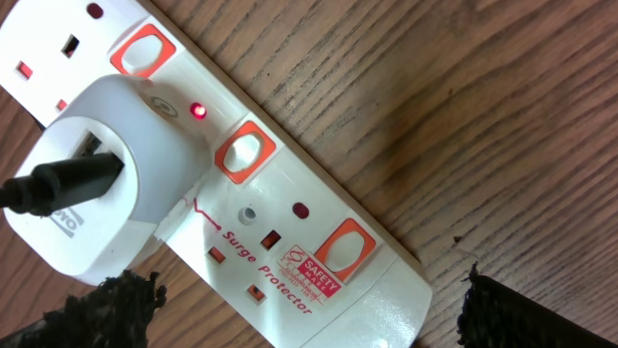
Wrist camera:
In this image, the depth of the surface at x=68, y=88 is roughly 12.9 cm.
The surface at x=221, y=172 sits 12.5 cm from the camera.
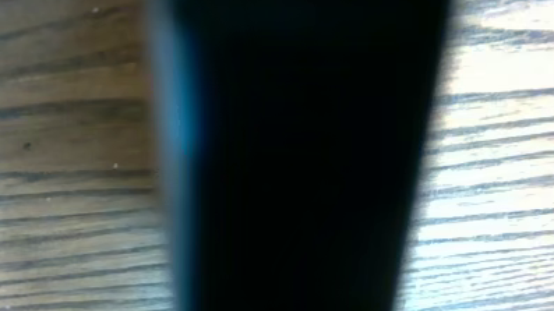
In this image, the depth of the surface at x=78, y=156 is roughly 9.2 cm.
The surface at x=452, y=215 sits 10.6 cm from the camera.
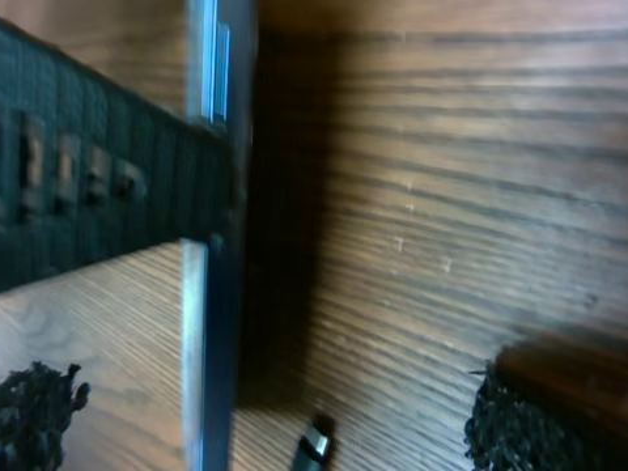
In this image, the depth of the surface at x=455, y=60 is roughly 9.8 cm.
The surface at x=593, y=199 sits 8.7 cm from the camera.
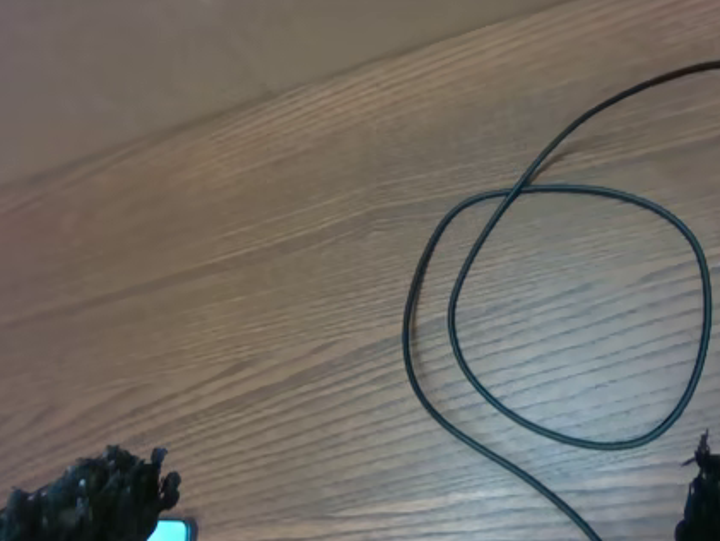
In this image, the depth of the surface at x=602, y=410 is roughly 33.2 cm.
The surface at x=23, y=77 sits 50.7 cm from the camera.
